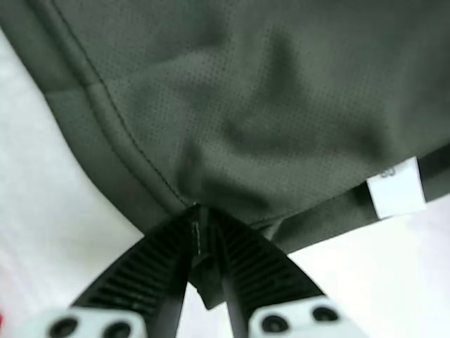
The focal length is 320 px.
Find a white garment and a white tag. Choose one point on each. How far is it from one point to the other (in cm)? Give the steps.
White garment: pixel (384, 270), depth ≈ 12.8 cm
White tag: pixel (396, 189), depth ≈ 11.0 cm
Difference across the image ≈ 3.4 cm
Depth difference = 12.8 − 11.0 = 1.8 cm
Straight-line distance = √(difference across the image² + depth difference²) = √(3.4² + 1.8²) = 3.8 cm
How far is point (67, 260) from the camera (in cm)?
13.0
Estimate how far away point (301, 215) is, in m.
0.120
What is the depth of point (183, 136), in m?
0.109
